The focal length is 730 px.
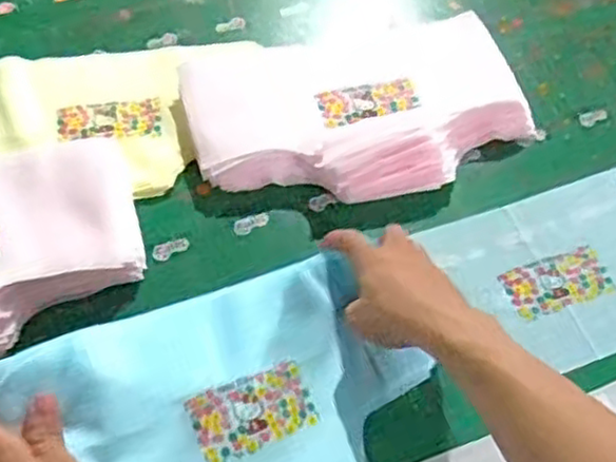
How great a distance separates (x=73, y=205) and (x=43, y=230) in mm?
32

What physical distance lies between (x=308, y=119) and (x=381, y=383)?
26.3 centimetres

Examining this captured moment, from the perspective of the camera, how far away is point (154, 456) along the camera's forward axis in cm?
47.7

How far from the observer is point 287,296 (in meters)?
0.585

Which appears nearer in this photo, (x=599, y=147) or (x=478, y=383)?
(x=478, y=383)

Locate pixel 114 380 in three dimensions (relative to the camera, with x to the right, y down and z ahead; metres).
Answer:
(-0.129, 0.100, 0.487)

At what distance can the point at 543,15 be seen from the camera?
0.808 metres

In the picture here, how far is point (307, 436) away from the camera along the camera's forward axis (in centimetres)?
53.6

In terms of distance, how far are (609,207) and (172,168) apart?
0.416 meters

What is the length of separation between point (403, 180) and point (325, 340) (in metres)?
0.177

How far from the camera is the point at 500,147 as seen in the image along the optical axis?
0.735m

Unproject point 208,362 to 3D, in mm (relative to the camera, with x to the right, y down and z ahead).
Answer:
(-72, 95, 526)

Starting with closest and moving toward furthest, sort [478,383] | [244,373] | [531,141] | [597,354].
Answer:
[478,383] < [244,373] < [597,354] < [531,141]

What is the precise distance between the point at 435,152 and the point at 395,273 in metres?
0.183

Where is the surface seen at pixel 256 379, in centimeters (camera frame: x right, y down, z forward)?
(-3.8, 11.1, 54.3)

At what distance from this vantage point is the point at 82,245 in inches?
24.25

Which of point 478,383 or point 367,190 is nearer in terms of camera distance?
point 478,383

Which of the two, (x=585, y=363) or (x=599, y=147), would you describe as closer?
(x=585, y=363)

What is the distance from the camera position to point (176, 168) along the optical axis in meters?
0.693

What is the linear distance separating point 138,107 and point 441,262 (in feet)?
1.089

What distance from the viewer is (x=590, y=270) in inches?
26.17

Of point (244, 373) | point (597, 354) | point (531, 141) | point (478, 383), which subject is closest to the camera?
point (478, 383)

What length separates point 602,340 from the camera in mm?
633
